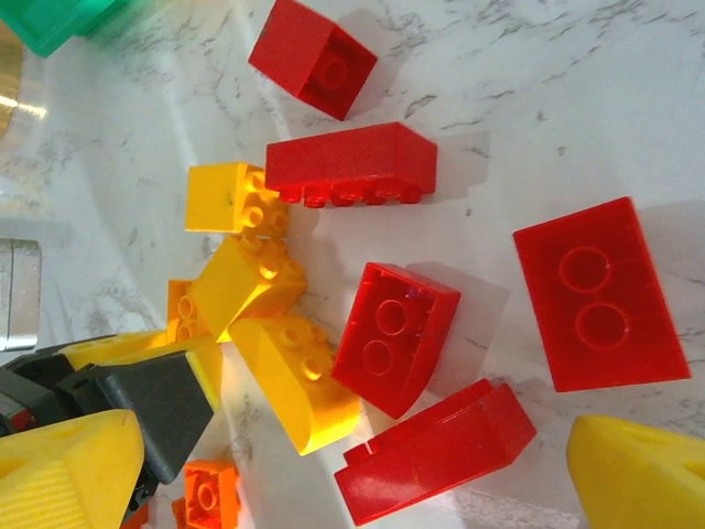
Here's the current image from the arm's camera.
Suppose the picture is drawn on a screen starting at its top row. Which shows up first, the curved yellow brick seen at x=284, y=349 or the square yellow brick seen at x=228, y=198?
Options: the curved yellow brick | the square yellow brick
the square yellow brick
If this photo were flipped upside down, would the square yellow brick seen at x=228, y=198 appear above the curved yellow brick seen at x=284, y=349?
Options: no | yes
no
